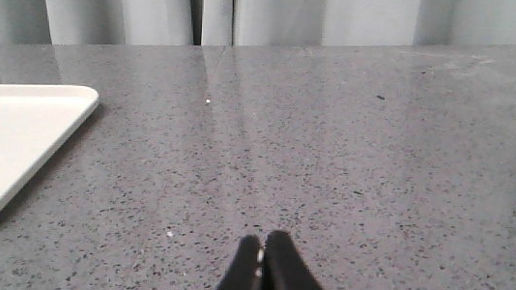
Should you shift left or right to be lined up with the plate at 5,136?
left

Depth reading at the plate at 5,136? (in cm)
36.7

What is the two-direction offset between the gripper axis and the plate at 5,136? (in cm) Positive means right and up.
-20.1, -5.6

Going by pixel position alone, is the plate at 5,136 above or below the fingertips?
above

